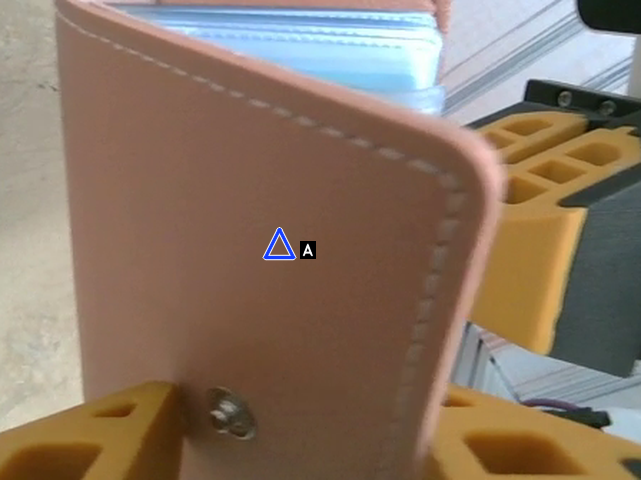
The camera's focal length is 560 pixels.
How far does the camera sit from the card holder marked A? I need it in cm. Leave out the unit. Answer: 6.6
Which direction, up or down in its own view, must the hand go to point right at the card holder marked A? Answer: up
